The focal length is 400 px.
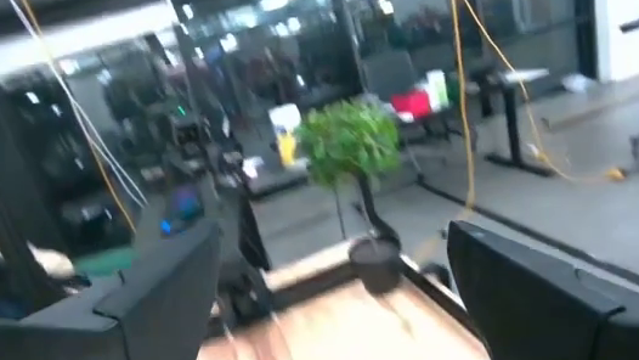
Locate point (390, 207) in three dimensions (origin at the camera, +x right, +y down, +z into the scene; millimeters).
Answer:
(592, 225, 3345)

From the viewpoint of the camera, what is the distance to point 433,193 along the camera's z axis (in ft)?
11.03

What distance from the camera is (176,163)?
64.9 cm

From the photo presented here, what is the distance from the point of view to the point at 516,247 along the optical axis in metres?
0.09

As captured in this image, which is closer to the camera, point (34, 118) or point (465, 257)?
point (465, 257)

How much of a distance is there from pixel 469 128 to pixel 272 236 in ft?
7.79

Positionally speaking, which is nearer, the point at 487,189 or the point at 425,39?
the point at 487,189

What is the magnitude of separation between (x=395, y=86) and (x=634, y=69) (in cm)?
307.6

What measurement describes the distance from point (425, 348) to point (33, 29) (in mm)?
3555

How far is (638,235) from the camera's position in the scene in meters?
2.21

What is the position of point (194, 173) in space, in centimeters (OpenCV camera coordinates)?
(-22.0, -1.2, 68.9)

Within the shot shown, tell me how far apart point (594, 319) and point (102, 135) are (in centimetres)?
384.1

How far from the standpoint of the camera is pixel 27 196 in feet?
8.69

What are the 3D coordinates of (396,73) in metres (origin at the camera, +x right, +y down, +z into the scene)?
(0.678, -0.939, 3.476)

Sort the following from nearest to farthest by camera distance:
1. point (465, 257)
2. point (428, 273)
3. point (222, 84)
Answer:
point (465, 257), point (428, 273), point (222, 84)

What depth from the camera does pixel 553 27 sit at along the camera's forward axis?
4.47m

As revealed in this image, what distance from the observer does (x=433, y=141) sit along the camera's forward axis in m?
4.21

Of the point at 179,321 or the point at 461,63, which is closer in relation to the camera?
the point at 179,321

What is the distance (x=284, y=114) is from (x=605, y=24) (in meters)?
4.68

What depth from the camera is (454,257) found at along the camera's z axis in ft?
0.35

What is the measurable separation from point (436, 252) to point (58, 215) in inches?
123.98

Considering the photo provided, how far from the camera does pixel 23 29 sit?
2898 millimetres

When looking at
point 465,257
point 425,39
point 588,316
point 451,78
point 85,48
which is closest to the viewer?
point 588,316
